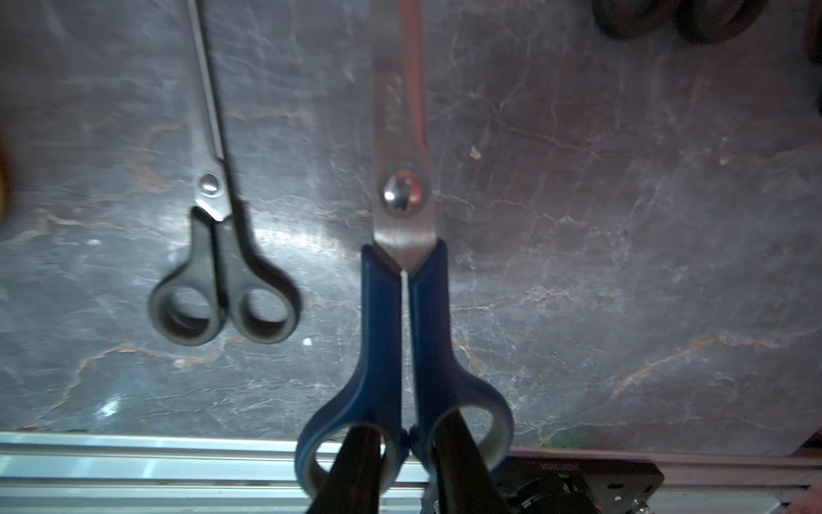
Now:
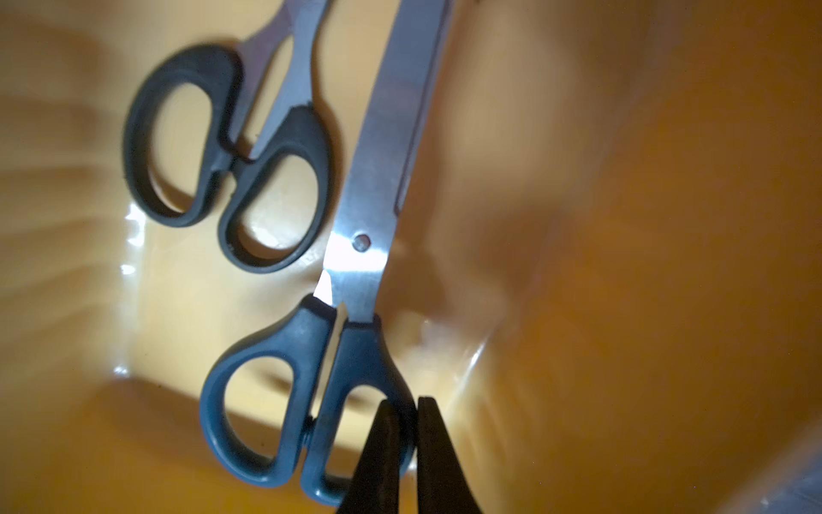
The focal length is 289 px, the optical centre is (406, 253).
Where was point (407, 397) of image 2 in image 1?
moved
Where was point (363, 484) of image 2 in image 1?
on the gripper
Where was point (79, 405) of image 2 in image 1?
out of view
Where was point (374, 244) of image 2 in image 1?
moved
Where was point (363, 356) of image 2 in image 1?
moved
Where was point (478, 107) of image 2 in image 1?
out of view
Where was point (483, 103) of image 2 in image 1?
out of view
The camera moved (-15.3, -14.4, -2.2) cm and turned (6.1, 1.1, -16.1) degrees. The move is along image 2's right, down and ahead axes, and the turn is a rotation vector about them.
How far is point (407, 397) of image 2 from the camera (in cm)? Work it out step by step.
Match in image 1: it moved, so can't triangulate
Estimated depth ≈ 8.6 cm
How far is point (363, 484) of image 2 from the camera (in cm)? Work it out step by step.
Match in image 1: it moves with the camera, so can't triangulate
Estimated depth ≈ 6.2 cm
